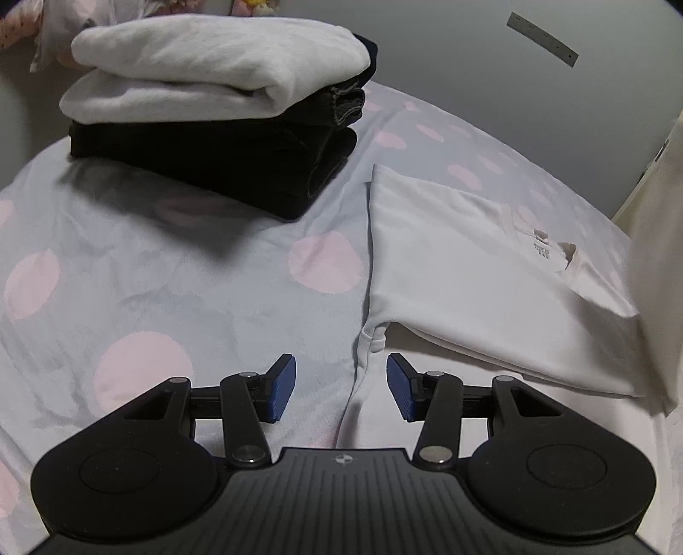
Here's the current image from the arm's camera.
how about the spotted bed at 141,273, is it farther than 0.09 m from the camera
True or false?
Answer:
True
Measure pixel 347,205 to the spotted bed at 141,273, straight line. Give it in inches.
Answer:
8.6
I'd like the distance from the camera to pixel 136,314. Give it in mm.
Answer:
189
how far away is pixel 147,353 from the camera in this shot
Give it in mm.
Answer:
176
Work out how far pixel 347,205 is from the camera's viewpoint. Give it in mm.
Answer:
335
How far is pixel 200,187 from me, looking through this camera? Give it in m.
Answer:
0.284
